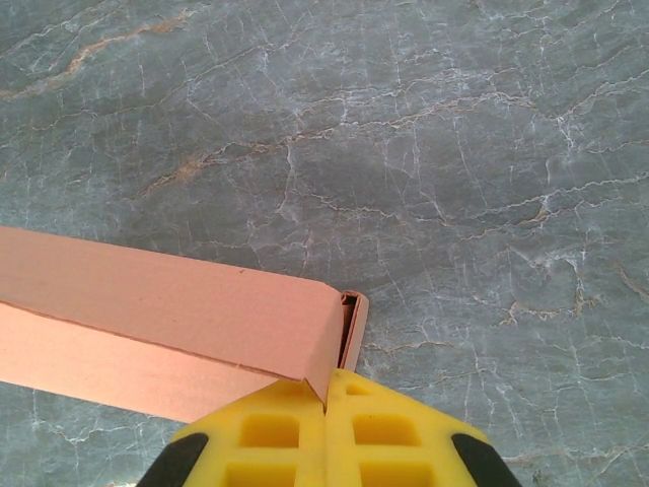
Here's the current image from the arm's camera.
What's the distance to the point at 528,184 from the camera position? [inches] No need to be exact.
8 in
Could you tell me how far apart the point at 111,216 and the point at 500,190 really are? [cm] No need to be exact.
22 cm
